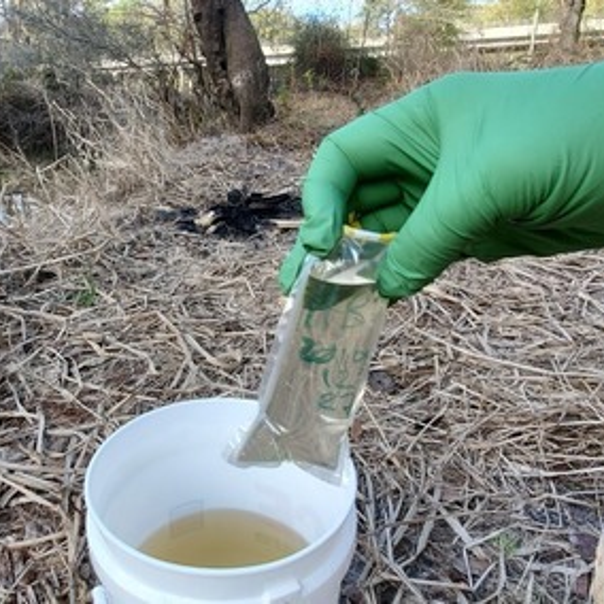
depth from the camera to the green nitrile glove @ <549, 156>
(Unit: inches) 12.2 in
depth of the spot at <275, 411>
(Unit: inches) 14.5 in
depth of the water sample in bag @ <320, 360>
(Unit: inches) 14.4 in
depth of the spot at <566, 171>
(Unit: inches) 12.3 in
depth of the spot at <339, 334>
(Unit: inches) 14.4 in
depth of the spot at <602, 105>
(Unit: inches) 12.4 in
